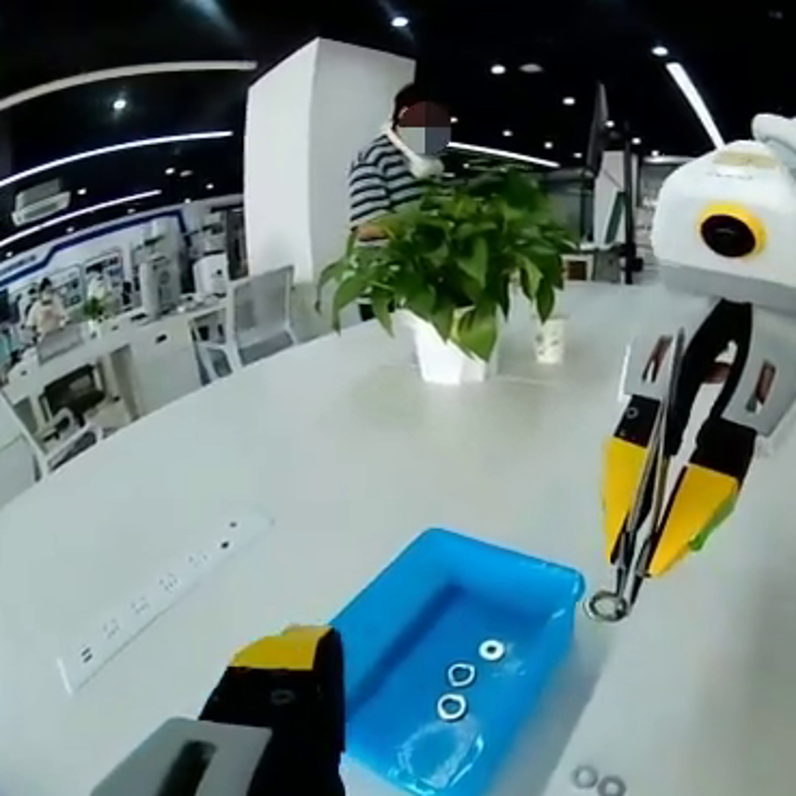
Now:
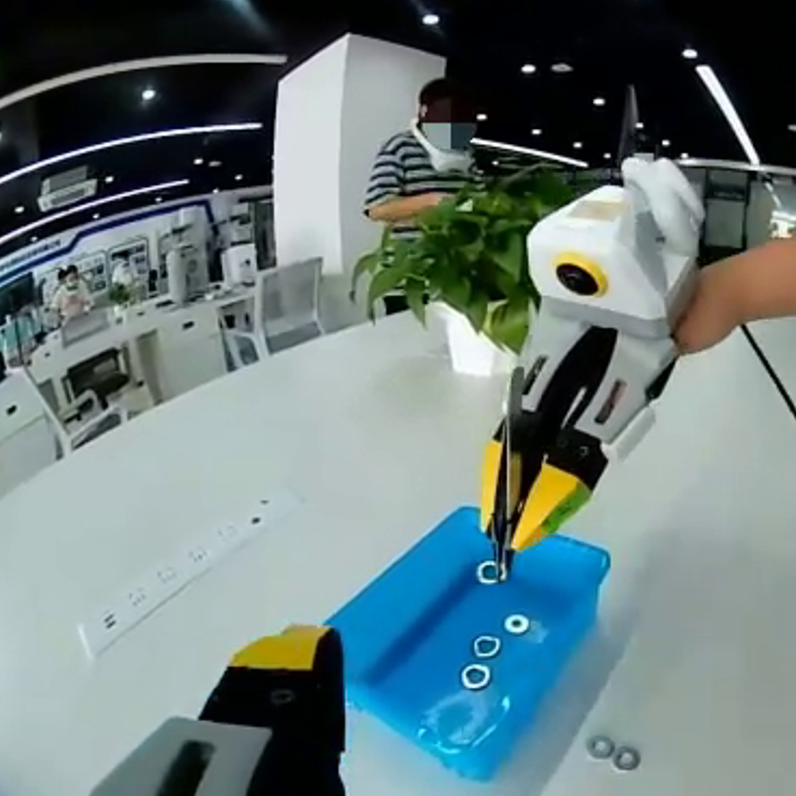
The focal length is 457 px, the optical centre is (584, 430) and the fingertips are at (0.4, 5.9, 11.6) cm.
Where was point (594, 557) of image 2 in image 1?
[567, 578]
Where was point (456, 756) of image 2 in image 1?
[432, 795]
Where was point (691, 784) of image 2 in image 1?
out of view
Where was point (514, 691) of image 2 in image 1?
[491, 723]
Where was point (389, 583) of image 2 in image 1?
[357, 612]
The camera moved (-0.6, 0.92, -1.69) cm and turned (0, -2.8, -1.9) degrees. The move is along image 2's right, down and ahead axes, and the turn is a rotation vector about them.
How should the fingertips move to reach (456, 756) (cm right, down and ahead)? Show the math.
Match in image 1: (432, 795)
Lens distortion: too large to triangulate
Depth by eye ≈ 15.9 cm
Right of the camera ≈ -5.7 cm
Down from the camera ≈ 14.5 cm
From the fingertips = (right, down, depth) - fingertips = (-5.7, 14.5, 15.9) - (0.4, 5.9, 11.6) = (-6.1, 8.6, 4.3) cm
Would closing now pinch that exact spot? no
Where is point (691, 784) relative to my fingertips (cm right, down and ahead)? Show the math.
Match in image 1: out of view, so can't triangulate
Depth by eye ≈ 18.5 cm
Right of the camera ≈ 5.7 cm
Down from the camera ≈ 18.9 cm
From the fingertips = (right, down, depth) - fingertips = (5.7, 18.9, 18.5) - (0.4, 5.9, 11.6) = (5.3, 13.0, 6.9) cm
Would closing now pinch that exact spot? no
